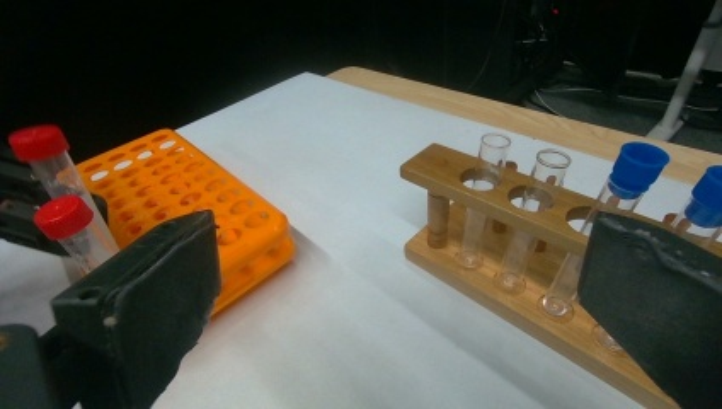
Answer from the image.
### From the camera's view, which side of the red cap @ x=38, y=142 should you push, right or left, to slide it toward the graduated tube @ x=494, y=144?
left

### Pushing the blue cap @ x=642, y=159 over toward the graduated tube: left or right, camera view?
left

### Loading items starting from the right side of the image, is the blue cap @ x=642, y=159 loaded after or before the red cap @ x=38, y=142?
before

